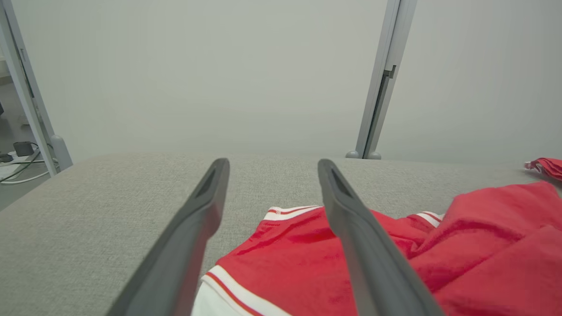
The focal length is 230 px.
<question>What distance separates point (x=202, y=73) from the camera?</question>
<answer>0.628 meters.</answer>
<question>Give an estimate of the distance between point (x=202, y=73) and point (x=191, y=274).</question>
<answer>0.650 meters.</answer>
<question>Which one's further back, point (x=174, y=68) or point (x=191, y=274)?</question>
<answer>Point (x=174, y=68).</answer>
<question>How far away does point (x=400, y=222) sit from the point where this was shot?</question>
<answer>0.241 meters.</answer>
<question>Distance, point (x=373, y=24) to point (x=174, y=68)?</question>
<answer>0.531 meters.</answer>
